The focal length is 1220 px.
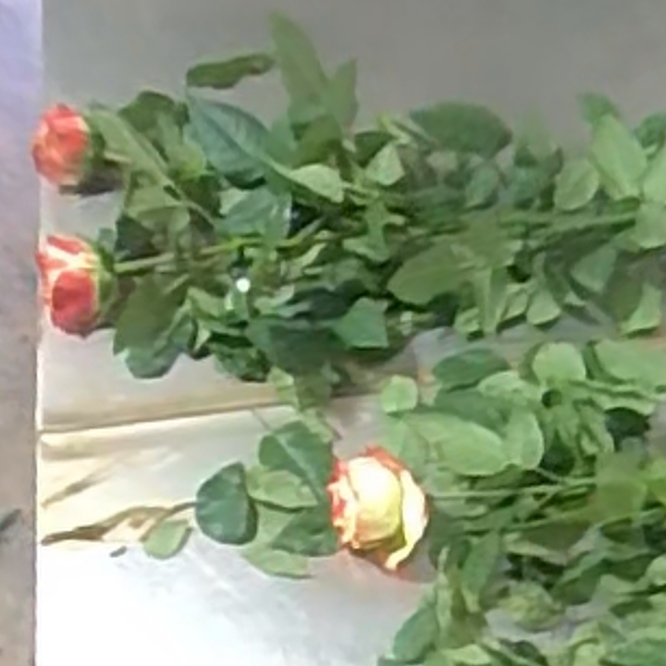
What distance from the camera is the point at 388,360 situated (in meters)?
0.752

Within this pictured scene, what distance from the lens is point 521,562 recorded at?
0.647 metres

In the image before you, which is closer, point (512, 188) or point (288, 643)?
point (288, 643)

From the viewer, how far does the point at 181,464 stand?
2.328 ft

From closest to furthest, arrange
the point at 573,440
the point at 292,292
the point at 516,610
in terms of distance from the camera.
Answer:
the point at 516,610, the point at 573,440, the point at 292,292

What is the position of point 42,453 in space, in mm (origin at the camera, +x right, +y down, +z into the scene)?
(-170, 71, 723)

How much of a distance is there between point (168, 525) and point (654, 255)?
1.167 ft

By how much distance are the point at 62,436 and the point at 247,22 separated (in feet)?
3.054

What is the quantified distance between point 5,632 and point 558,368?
922mm

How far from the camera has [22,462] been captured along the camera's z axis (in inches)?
60.87

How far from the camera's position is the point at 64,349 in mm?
767

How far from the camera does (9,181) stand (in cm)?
187.3

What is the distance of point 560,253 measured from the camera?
785 millimetres

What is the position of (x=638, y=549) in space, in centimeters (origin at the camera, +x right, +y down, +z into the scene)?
(16.6, 11.8, 65.0)

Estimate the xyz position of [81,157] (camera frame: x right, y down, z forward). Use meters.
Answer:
(-0.167, -0.115, 0.838)

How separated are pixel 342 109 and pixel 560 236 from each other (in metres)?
0.169

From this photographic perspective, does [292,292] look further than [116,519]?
Yes

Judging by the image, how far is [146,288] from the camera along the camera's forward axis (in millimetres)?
765

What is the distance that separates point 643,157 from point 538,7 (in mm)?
312

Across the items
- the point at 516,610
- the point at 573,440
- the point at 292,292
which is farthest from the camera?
the point at 292,292

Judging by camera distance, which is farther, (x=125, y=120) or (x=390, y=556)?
(x=125, y=120)

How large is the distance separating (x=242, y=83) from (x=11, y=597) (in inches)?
32.68

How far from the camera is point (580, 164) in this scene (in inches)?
32.02
